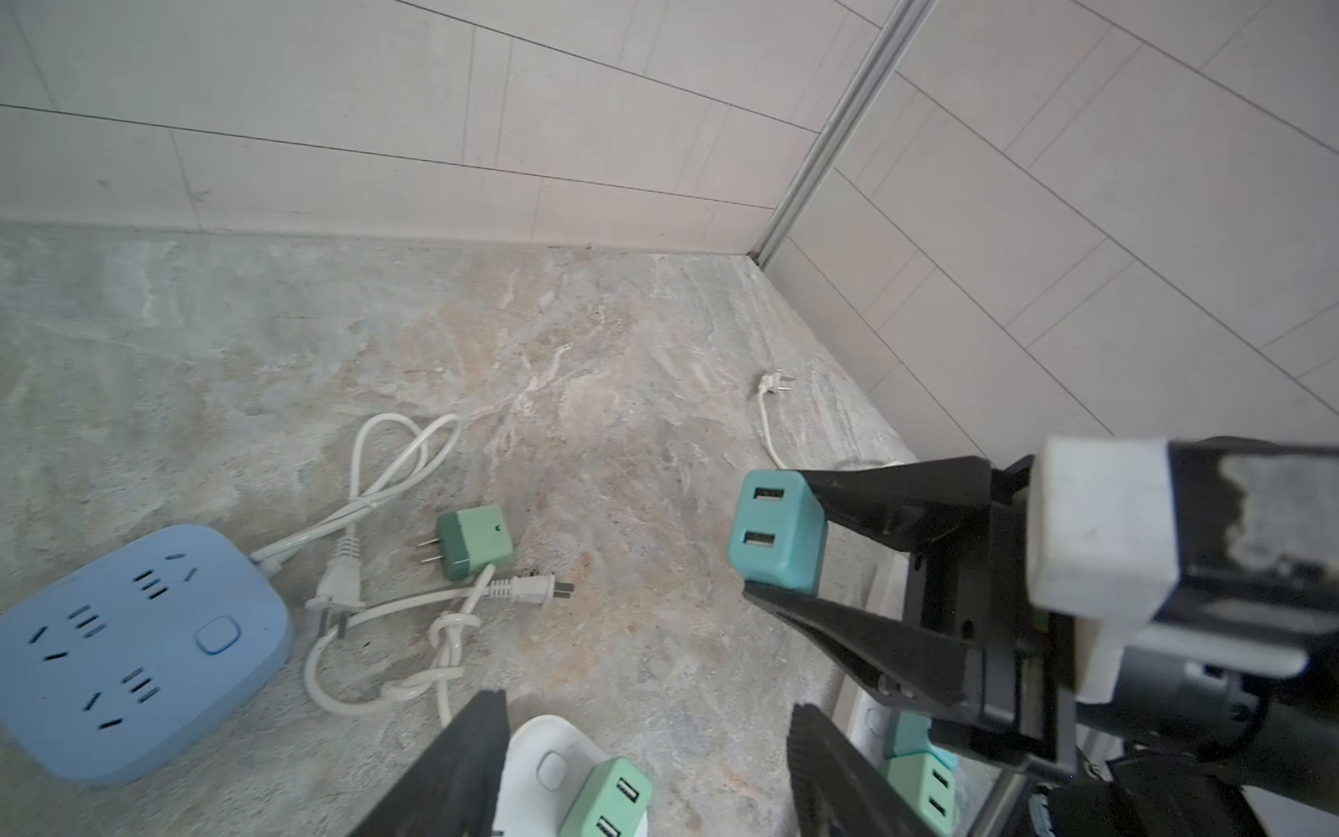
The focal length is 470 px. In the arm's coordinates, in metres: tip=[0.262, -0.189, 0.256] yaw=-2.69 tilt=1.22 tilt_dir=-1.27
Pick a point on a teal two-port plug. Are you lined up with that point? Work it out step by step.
Teal two-port plug: at (776, 536)
Going straight down, the gripper lands at: (475, 832)
Offset right in the picture ≈ 0.068 m
Offset up in the picture ≈ 0.071 m
Picture right, in the arm's axes = (cos(yaw), sin(yaw)) = (cos(-2.69), sin(-2.69)) = (-0.900, -0.436)
Picture up, in the arm's axes = (-sin(yaw), cos(yaw)) = (0.436, -0.900)
Move = offset right × picture right + offset up × picture up = 0.068 × (-0.900, -0.436) + 0.071 × (0.436, -0.900) = (-0.030, -0.094) m
Target = tip + move = (0.262, -0.189) + (-0.030, -0.094) = (0.232, -0.283) m
Length of the move = √((-0.030)² + (-0.094)²) = 0.099 m
Lined up (within 0.02 m)? 0.099 ≥ 0.02, so no
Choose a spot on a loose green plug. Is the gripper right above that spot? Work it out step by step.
Loose green plug: at (475, 543)
Going straight down, the gripper lands at: (475, 832)
Offset right in the picture ≈ -0.038 m
Offset up in the picture ≈ 0.151 m
Picture right, in the arm's axes = (cos(yaw), sin(yaw)) = (cos(-2.69), sin(-2.69)) = (-0.900, -0.436)
Picture up, in the arm's axes = (-sin(yaw), cos(yaw)) = (0.436, -0.900)
Move = offset right × picture right + offset up × picture up = -0.038 × (-0.900, -0.436) + 0.151 × (0.436, -0.900) = (0.100, -0.119) m
Target = tip + move = (0.262, -0.189) + (0.100, -0.119) = (0.362, -0.308) m
Length of the move = √(0.100² + (-0.119)²) = 0.155 m
Lined up (within 0.02 m)? 0.155 ≥ 0.02, so no
